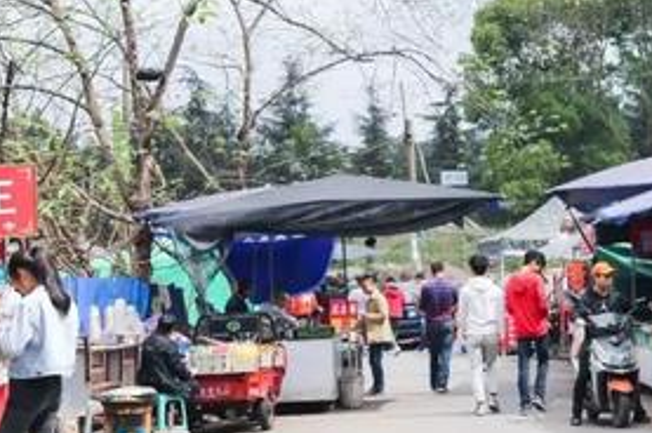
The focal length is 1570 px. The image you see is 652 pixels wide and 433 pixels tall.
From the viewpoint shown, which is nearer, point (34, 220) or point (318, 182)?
point (34, 220)

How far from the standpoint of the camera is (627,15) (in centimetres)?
5393

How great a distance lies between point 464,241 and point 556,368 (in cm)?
3129

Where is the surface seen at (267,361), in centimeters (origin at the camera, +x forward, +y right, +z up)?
(1747, -64, -158)

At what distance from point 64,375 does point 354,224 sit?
32.9 feet

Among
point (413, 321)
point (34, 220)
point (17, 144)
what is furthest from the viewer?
point (413, 321)

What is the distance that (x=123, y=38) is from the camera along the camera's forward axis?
67.2 feet

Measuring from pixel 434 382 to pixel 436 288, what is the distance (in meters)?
1.38

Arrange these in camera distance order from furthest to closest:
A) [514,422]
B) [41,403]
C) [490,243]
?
[490,243] > [514,422] > [41,403]

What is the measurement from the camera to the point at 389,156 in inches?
2811

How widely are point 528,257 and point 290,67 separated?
558 cm

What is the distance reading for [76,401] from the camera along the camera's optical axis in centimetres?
1542

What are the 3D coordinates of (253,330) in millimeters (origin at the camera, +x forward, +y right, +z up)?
(18272, -830, -1307)

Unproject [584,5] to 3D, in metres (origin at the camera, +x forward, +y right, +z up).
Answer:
(53.64, 8.93, 7.27)

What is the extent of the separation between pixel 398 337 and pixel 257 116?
13.6 m

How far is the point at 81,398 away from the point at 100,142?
632 centimetres

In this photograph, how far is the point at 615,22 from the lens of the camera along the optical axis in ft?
178

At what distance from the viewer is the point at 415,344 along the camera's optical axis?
118ft

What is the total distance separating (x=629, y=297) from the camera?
890 inches

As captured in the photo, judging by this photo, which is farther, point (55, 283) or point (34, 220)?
point (34, 220)

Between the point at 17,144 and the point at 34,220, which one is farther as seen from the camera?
the point at 17,144

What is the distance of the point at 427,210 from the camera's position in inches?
749

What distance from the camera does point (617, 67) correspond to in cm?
5528
